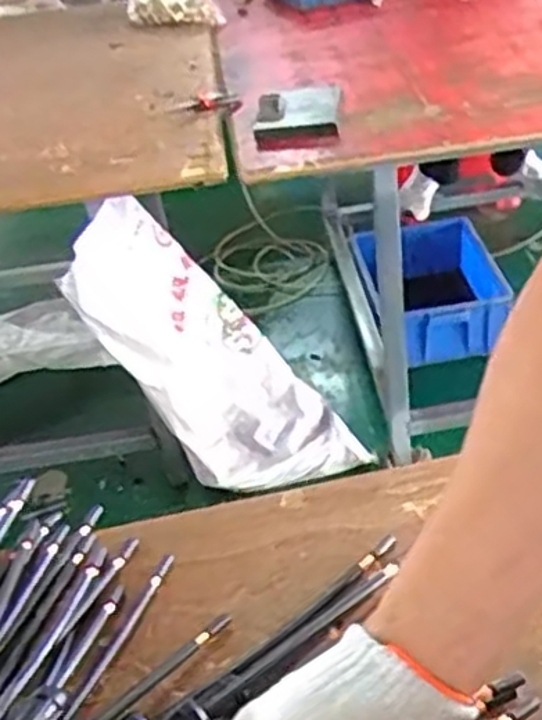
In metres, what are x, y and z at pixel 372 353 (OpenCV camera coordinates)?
(0.252, -0.011, 2.159)

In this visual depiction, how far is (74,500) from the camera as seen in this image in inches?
78.03

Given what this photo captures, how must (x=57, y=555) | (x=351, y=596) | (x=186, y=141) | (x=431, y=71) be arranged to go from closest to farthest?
(x=351, y=596), (x=57, y=555), (x=186, y=141), (x=431, y=71)

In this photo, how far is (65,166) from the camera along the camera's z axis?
152.2 cm

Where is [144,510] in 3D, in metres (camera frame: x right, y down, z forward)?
(-0.280, 0.339, 1.939)

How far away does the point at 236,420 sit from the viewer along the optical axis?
1.863 metres

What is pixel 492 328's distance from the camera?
2.227 m

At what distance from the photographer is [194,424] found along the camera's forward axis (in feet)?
5.930

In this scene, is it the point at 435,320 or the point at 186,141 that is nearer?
the point at 186,141

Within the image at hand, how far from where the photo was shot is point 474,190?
9.153ft

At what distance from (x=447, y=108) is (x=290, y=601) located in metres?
1.155

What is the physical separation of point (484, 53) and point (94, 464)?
119.8 centimetres

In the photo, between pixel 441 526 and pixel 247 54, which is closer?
pixel 441 526

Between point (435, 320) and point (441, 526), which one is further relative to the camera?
point (435, 320)

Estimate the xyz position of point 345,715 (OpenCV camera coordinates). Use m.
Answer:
(0.031, 0.152, 0.352)

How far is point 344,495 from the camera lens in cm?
79.4

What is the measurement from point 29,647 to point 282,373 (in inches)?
52.29

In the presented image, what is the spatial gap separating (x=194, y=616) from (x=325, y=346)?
5.767 feet

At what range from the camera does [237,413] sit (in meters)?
1.864

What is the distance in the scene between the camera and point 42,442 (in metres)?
1.973

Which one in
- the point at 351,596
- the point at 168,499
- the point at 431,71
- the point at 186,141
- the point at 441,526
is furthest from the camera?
the point at 168,499

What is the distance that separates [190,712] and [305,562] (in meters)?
0.192

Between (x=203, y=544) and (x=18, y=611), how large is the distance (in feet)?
0.530
